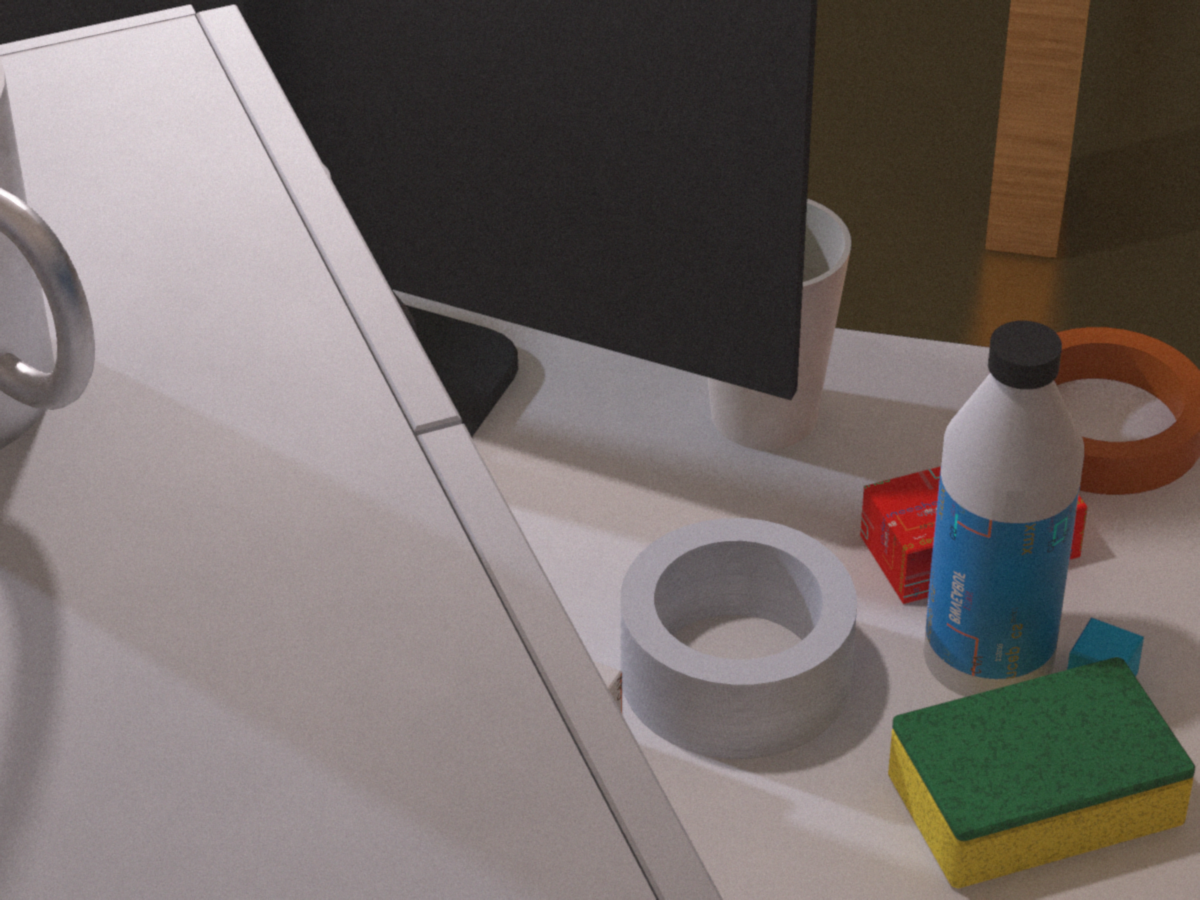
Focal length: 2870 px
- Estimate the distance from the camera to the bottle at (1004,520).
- ~1.23 meters
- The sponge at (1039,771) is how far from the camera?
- ~1.23 meters
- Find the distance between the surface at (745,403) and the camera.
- ~1.42 meters
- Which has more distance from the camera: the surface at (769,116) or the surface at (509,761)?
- The surface at (769,116)
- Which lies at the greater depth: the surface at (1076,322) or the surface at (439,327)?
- The surface at (1076,322)
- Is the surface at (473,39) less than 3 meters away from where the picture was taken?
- Yes
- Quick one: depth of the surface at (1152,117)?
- ~3.07 meters
